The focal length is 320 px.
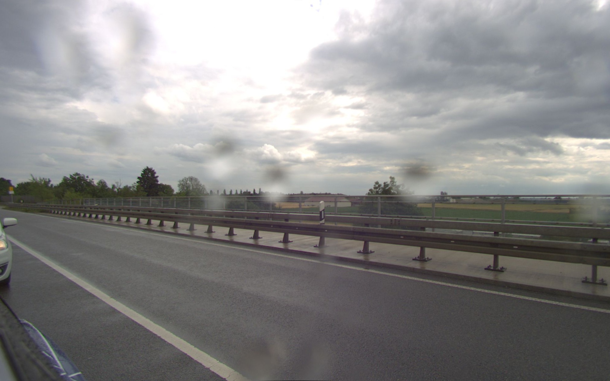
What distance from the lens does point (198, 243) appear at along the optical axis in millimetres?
9927

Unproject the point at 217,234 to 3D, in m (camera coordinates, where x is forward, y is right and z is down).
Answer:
(11.48, -3.01, 1.59)

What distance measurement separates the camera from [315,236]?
8.19m

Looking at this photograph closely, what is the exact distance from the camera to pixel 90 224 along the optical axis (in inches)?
672

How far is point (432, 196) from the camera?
9560 millimetres

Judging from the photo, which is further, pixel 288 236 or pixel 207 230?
pixel 207 230

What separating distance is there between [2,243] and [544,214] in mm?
11299

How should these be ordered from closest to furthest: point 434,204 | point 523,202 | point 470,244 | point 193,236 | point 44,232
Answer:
point 470,244, point 523,202, point 434,204, point 193,236, point 44,232

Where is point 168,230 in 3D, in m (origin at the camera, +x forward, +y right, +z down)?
(12.61, -5.23, 1.60)

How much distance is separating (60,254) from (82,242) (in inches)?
99.1

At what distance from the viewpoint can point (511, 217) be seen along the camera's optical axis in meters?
8.14

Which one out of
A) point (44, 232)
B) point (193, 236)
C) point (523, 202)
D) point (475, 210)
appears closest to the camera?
point (523, 202)

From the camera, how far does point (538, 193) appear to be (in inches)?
311

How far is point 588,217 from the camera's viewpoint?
7218 millimetres

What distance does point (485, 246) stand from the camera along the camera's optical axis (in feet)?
18.3

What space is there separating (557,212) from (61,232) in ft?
57.1

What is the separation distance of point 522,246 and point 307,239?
17.8 feet

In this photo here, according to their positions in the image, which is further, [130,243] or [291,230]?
[130,243]

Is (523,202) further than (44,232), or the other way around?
(44,232)

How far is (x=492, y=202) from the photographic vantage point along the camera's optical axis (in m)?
8.53

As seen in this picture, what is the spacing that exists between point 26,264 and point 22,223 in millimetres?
15770

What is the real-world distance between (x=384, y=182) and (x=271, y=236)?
110ft

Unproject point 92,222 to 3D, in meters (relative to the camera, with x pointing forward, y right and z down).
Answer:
(18.38, -12.04, 1.84)
